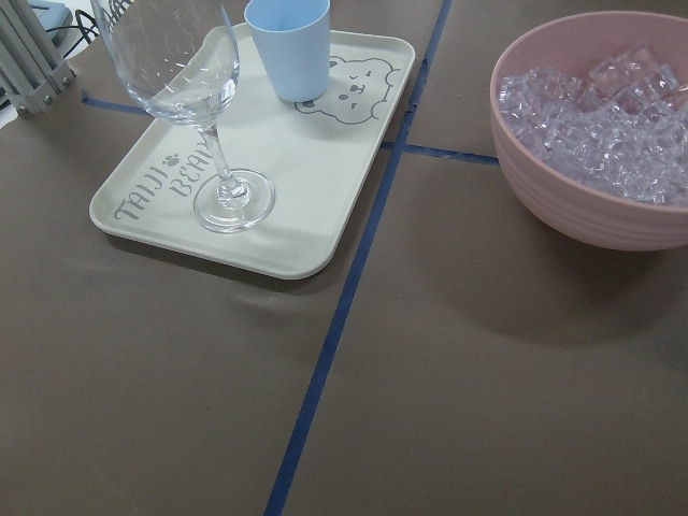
[request] distance from camera to the point at (613, 192)?
[reply] 13.3 in from the camera.
[request] I need the actual distance from the point at (166, 417) to the point at (18, 243), not the on-screen one.
[reply] I get 8.8 in.
[request] The point at (18, 243) farther than the point at (237, 439) by?
[reply] It's 4.3 in deeper.
[request] How far away from the viewer does the point at (166, 417) sit?
[reply] That's 13.1 in.
[request] Distance between the point at (613, 192) and the point at (237, 439) please
[reply] They're about 11.7 in apart.
